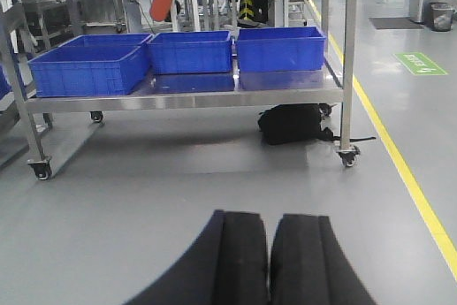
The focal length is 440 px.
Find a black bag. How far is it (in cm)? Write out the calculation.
Position in the image: (291, 122)
Opposite edges: (258, 126), (322, 121)
Apparent span = sqrt((322 - 258)^2 + (126 - 121)^2) = 64 px
Real span: about 33.0 cm
Distance from the camera = focal length * real span / apparent span = 440 * 33.0 / 64 = 226.9 cm
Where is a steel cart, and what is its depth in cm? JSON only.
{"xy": [189, 101], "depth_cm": 186.9}
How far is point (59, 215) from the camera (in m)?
1.74
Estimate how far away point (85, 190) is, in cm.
191.4
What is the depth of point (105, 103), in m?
1.87
